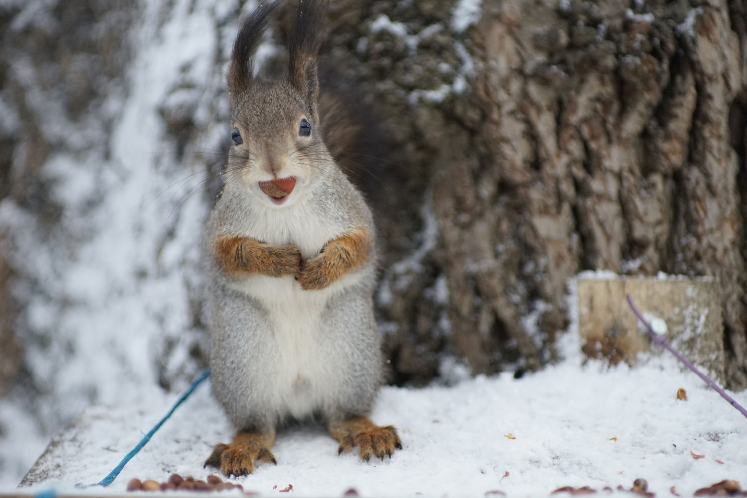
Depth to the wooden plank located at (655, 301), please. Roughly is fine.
70 cm.

